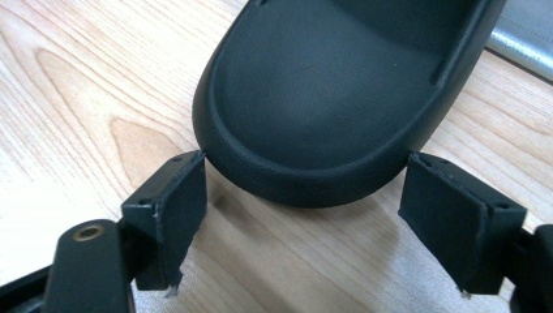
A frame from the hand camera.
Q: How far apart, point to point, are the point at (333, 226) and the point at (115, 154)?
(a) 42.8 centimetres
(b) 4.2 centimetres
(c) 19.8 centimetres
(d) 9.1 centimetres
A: d
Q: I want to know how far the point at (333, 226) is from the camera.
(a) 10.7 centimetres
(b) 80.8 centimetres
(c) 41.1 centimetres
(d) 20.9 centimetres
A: a
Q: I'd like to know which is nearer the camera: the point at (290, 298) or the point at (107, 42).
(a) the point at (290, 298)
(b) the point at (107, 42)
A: a
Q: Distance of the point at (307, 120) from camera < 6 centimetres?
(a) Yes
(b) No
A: b
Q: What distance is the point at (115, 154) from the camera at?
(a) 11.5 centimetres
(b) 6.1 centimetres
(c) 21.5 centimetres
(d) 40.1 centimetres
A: a
